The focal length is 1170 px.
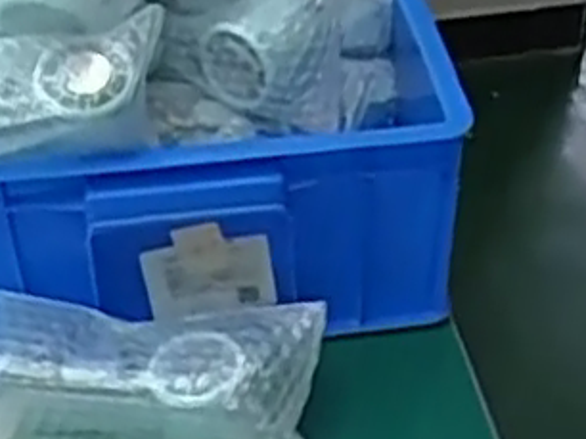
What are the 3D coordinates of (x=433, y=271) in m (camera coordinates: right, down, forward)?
(0.091, 0.033, 0.758)

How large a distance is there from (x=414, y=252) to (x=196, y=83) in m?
0.175

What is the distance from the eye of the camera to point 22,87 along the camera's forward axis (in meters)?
0.634

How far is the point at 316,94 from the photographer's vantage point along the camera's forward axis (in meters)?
0.707

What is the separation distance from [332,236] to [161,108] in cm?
13.3

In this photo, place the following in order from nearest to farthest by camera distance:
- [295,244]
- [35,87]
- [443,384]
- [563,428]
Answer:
[35,87] < [295,244] < [443,384] < [563,428]

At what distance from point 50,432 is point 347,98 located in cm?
28.1

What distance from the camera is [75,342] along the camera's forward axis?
0.684 meters

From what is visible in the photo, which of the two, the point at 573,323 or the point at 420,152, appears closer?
the point at 420,152

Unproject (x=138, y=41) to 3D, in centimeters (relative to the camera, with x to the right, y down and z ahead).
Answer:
(-8.7, -10.0, 65.3)

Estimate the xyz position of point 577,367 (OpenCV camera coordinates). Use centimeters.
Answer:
(42.7, 22.1, 176.8)

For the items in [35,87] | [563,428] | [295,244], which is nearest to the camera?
[35,87]

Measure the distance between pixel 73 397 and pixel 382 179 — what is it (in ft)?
0.718

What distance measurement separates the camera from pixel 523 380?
68.27 inches

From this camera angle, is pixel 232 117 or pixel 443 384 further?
pixel 443 384

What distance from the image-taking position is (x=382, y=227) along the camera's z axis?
2.378 feet

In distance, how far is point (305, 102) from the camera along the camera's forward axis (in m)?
0.707

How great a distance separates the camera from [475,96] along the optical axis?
89.69 inches

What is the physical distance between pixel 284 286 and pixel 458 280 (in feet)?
3.375

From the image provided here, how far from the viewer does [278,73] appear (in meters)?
0.691

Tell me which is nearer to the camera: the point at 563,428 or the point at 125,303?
the point at 125,303

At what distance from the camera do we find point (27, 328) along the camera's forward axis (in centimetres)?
68.8

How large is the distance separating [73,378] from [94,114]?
6.02 inches
